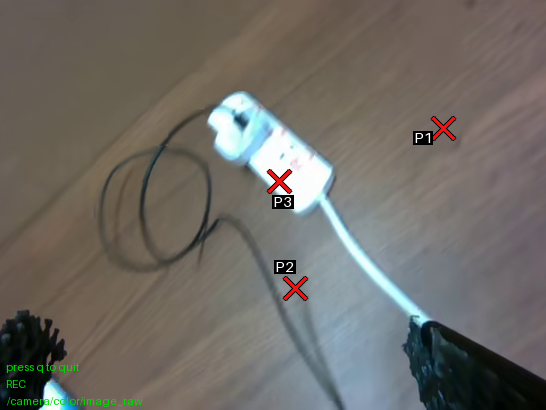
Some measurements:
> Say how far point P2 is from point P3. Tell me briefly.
Around 5.2 in.
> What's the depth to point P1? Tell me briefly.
About 17.5 in.
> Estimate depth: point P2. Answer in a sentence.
It's roughly 17.5 in from the lens.
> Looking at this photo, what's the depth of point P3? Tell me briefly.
Roughly 18.4 in from the viewpoint.
